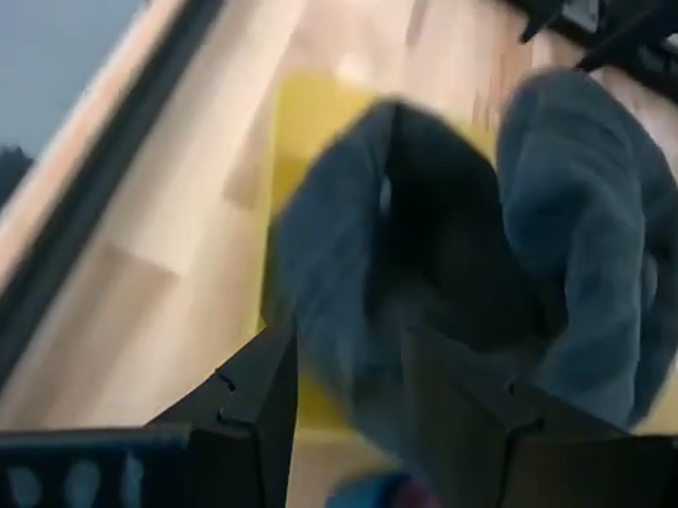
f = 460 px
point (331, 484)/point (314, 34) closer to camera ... Point (331, 484)
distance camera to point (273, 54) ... 34 centimeters
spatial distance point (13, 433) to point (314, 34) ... 38 centimeters
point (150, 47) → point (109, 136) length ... 7 centimeters
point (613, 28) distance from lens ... 48 centimeters
